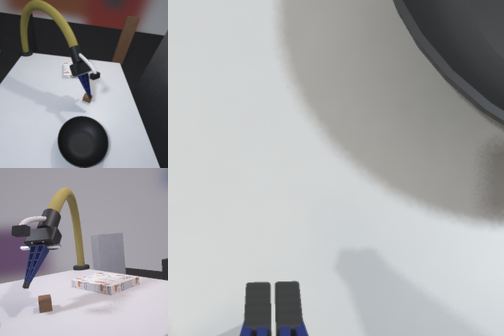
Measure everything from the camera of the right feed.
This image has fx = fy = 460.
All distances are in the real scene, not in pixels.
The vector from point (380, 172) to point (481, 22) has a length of 8.4 cm.
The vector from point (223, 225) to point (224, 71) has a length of 6.8 cm.
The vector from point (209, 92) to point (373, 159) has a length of 7.6 cm.
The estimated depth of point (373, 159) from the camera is 19.8 cm.
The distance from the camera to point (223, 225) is 18.1 cm.
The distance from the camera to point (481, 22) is 21.9 cm.
